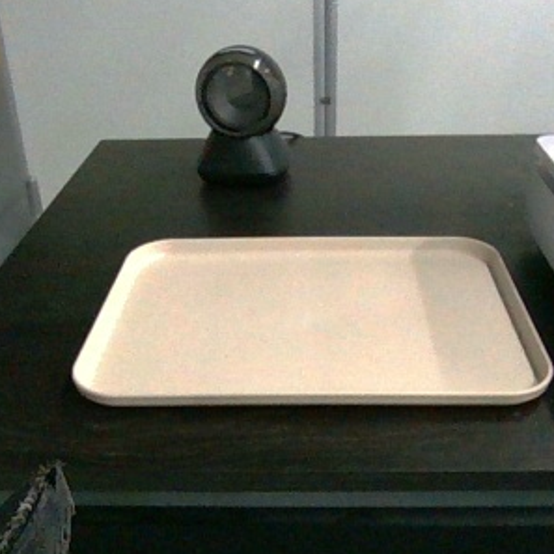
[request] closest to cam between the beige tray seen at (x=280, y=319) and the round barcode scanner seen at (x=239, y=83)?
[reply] The beige tray
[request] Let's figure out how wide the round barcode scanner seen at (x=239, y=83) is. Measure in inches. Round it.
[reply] 3 in
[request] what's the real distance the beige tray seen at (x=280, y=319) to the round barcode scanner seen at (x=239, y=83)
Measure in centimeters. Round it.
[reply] 31 cm
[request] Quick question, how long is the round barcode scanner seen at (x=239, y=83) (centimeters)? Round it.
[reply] 14 cm
